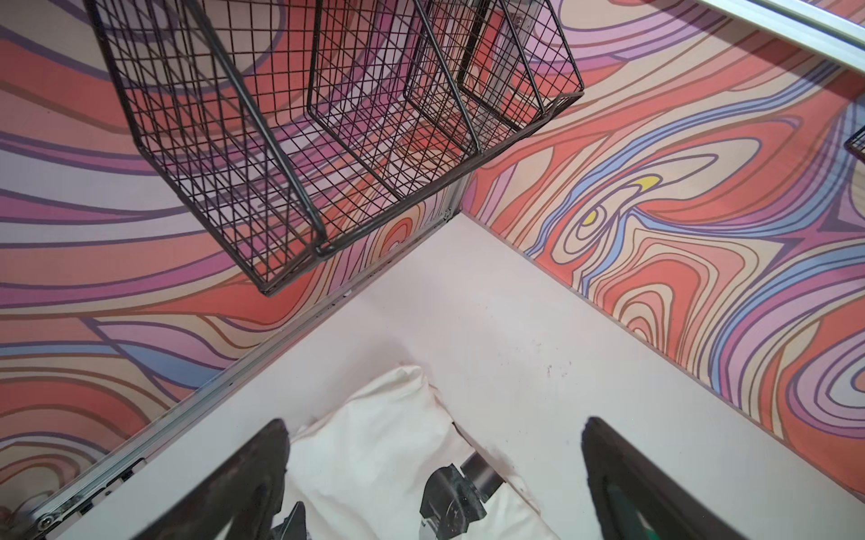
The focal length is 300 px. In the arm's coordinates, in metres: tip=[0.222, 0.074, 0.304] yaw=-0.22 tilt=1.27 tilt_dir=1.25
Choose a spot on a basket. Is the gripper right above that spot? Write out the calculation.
Basket: at (307, 113)
Where the gripper would land: below the picture
Error right in the picture ≈ -0.109 m
Error up in the picture ≈ 0.269 m
Picture right, in the arm's axes = (cos(yaw), sin(yaw)) = (cos(-0.22), sin(-0.22)) = (0.976, -0.218)
Picture up, in the arm's axes = (-sin(yaw), cos(yaw)) = (0.218, 0.976)
Move = error right × picture right + error up × picture up = -0.109 × (0.976, -0.218) + 0.269 × (0.218, 0.976) = (-0.048, 0.286) m
Goal = tip + move = (0.222, 0.074) + (-0.048, 0.286) = (0.174, 0.360) m
Distance to move = √((-0.048)² + 0.286²) = 0.290 m
Lined up (within 0.02 m)? 0.290 ≥ 0.02, so no
